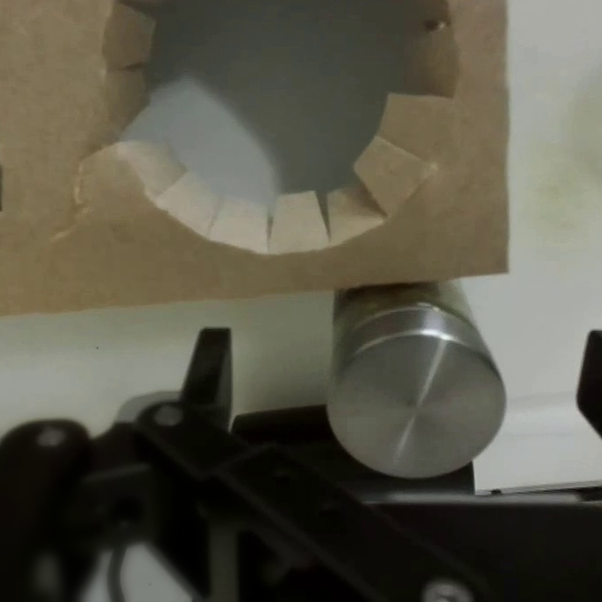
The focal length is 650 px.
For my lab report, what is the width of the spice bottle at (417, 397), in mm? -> ~43 mm
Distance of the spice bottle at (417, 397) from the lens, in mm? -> ~163 mm
